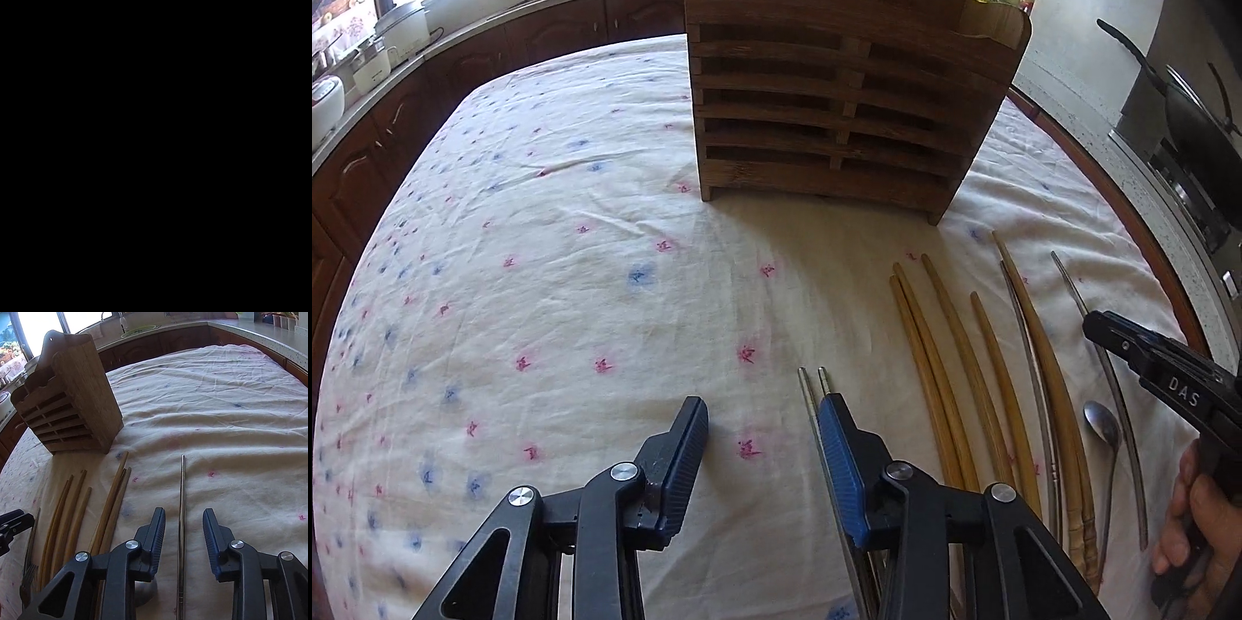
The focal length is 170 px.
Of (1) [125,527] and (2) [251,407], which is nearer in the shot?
(1) [125,527]

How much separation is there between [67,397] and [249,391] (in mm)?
246

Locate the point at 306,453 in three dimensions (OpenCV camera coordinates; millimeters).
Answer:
(151, -14, 119)

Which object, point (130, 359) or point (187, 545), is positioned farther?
point (130, 359)

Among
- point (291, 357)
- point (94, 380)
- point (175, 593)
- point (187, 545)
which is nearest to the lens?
point (175, 593)

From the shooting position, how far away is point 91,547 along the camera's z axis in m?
0.14

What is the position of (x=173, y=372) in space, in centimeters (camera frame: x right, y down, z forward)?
(3.4, -20.0, 32.1)

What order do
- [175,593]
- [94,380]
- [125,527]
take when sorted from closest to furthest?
[175,593] < [125,527] < [94,380]

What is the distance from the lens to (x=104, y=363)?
43.87 inches

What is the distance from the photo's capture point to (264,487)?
12.0 cm

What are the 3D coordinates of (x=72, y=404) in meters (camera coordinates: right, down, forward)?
(-0.090, -0.065, 0.159)

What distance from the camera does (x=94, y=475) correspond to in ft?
0.64

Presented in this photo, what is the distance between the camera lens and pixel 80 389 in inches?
6.24

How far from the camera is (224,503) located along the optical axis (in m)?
0.13

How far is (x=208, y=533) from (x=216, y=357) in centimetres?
40.6

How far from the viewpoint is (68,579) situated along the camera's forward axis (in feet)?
0.19

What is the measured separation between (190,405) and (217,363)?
0.18 m

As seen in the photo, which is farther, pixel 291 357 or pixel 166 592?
pixel 291 357

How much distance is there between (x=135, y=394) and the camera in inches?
11.86

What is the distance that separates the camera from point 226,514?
0.12 m

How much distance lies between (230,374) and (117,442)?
0.776 feet

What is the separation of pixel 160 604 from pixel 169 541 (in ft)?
0.17

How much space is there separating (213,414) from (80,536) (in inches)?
8.04
